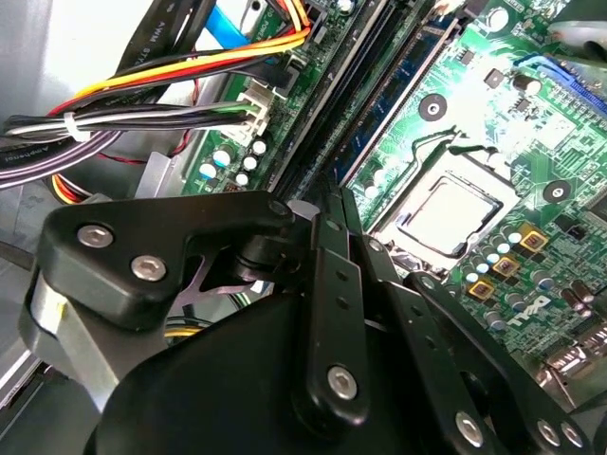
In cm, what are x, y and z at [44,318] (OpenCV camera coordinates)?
(-5.2, 1.9, 7.5)

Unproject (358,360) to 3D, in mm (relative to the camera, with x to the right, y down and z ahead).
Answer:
(10, 25, 69)

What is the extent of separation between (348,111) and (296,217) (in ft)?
0.204

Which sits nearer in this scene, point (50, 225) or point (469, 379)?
point (50, 225)

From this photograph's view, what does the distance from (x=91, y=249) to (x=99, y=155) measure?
150 millimetres

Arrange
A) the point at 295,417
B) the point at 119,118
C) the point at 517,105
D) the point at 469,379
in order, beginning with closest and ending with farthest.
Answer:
the point at 295,417, the point at 469,379, the point at 119,118, the point at 517,105

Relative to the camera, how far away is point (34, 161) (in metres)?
0.123

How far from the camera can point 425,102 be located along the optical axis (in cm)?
16.0

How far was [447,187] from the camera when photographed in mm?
175

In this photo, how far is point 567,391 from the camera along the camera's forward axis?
21.9 cm

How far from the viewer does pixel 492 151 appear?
0.548ft

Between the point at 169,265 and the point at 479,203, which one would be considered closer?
the point at 169,265

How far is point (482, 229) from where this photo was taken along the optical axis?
0.184 m

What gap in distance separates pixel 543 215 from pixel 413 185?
2.73 inches

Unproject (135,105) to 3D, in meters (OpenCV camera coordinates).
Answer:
(-0.053, -0.038, 0.118)

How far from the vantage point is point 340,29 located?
14.5 centimetres

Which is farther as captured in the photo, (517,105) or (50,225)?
(517,105)

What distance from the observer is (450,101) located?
0.160m

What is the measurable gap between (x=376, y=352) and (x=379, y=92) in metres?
0.110

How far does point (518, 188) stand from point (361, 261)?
4.21 inches

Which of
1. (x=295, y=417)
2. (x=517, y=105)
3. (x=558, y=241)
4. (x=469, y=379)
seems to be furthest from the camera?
(x=558, y=241)

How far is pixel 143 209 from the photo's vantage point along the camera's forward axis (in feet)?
0.279

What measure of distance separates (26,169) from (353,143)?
4.86 inches
